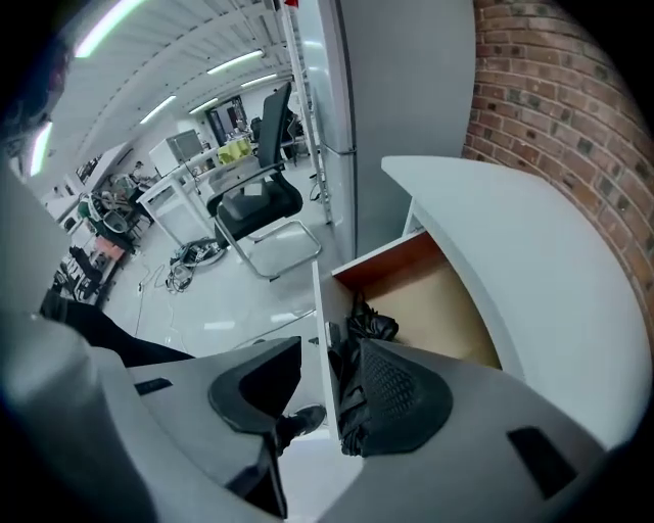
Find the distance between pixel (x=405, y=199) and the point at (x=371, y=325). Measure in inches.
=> 23.5
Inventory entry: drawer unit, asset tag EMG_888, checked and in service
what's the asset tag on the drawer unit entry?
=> EMG_888
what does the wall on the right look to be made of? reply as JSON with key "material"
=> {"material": "brick"}
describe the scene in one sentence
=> A wide-angle gripper view of a cluttered lab or workshop, with an open drawer holding a black item under a white tabletop, a black office chair, and cables on a pale floor.
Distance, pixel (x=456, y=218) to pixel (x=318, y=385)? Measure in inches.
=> 32.7
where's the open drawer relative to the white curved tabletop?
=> under it
